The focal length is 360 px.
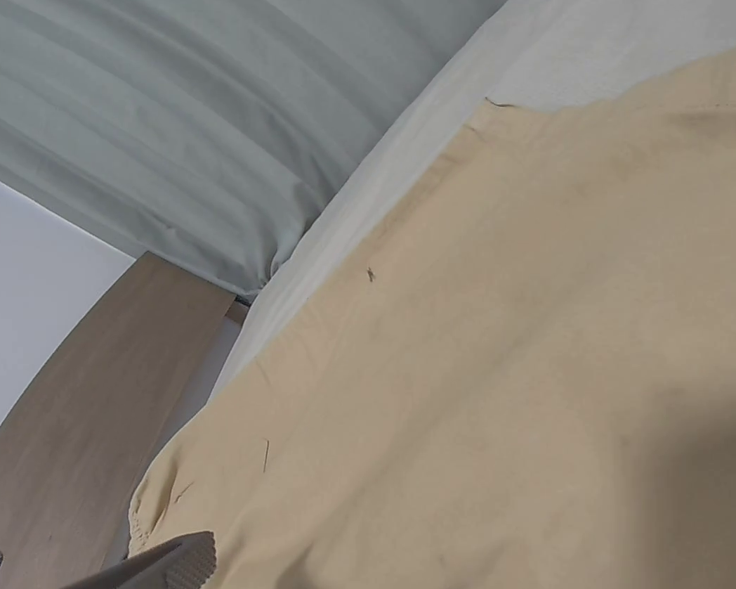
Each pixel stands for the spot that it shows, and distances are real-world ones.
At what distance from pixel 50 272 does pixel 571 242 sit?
1.505 metres

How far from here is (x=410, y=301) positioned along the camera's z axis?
171mm

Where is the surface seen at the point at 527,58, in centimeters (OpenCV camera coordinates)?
(13.6, -21.2, 28.1)

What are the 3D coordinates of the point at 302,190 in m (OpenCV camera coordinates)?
(-0.202, -0.322, 1.119)

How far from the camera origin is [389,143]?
725 millimetres

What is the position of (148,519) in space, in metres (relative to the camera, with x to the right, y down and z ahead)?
(-0.210, 0.201, 0.269)

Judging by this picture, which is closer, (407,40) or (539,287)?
(539,287)

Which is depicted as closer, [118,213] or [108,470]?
[108,470]

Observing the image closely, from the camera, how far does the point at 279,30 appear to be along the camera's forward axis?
2.835 ft

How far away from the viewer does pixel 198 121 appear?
102.2 centimetres

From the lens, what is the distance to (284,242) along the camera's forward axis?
1.242m

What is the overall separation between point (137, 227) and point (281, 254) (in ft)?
1.841

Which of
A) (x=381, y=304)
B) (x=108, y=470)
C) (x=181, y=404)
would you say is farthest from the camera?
(x=181, y=404)

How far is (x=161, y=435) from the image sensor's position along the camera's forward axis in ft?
2.859

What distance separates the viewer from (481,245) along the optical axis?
0.476 feet

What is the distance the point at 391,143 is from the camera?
689mm

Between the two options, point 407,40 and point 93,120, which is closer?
point 407,40

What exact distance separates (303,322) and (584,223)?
0.675 ft

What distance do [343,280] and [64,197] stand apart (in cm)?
144.0

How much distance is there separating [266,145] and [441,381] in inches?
43.54

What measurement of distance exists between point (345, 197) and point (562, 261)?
2.598 ft

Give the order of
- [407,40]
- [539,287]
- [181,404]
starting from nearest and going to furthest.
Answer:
1. [539,287]
2. [407,40]
3. [181,404]

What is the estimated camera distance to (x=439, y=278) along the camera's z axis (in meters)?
0.161
